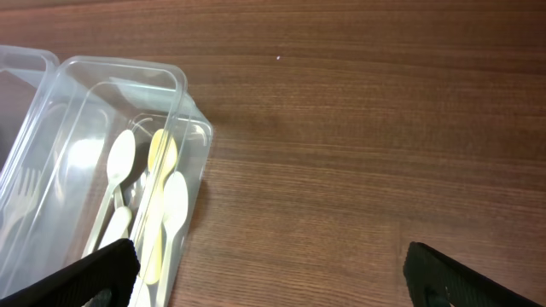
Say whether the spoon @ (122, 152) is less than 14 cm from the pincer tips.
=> no
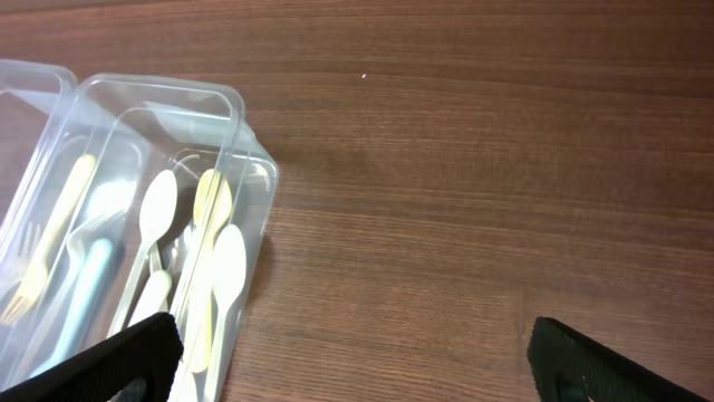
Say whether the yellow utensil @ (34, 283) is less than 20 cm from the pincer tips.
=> no
